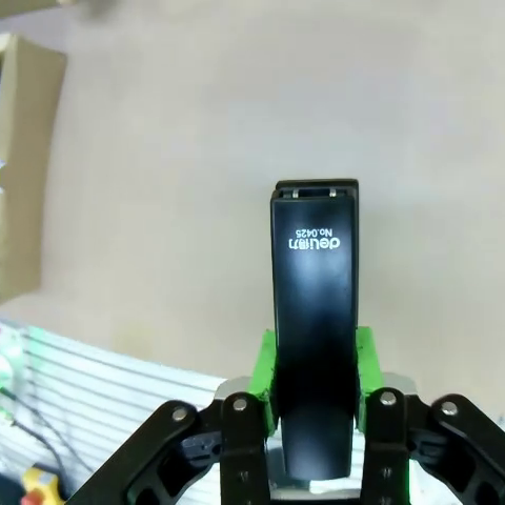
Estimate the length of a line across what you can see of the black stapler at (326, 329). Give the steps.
Actual size ≈ 2.7 cm
Edge pixels: (275, 330), (356, 329)
Size in pixels = √((356 − 275)² + (330 − 329)²) = 81 px
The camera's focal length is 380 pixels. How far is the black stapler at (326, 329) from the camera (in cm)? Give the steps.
Distance = focal length × actual size / size in pixels = 380 × 2.7 / 81 = 12.7 cm
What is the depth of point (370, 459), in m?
0.082
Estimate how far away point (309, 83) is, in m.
0.295
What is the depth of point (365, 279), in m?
0.324
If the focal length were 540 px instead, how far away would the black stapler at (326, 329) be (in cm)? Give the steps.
Distance = focal length × actual size / size in pixels = 540 × 2.7 / 81 = 18.0 cm
